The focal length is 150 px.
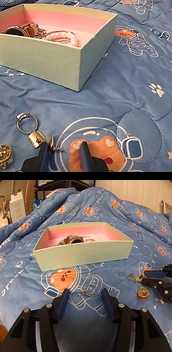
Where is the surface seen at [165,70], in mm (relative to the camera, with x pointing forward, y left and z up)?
(208, -121, 26)

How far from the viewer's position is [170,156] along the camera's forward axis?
117 millimetres

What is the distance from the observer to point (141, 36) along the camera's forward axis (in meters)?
0.29

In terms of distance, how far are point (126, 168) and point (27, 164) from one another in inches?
3.06

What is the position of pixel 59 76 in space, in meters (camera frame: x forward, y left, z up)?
(0.152, 0.026, 0.010)

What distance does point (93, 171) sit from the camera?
7.9cm

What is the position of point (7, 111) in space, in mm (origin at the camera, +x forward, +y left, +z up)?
(130, 74, -23)

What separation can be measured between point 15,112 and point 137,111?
0.12 meters

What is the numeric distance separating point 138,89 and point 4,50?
0.16m

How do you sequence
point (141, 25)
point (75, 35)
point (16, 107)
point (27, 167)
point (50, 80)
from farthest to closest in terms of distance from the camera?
1. point (141, 25)
2. point (75, 35)
3. point (50, 80)
4. point (16, 107)
5. point (27, 167)

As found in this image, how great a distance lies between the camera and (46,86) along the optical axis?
0.16 meters

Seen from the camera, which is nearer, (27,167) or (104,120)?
(27,167)

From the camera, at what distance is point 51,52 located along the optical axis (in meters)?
0.14

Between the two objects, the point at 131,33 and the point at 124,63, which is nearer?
the point at 124,63

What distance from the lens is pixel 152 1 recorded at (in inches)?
13.19

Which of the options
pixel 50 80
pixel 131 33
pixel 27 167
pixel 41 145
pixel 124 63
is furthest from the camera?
pixel 131 33

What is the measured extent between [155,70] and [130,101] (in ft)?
0.27

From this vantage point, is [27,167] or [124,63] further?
[124,63]

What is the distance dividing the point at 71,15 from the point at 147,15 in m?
0.21

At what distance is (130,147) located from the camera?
123mm

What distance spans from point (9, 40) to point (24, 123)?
0.09m

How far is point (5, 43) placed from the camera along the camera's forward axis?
151 mm

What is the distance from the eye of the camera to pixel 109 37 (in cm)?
21.6
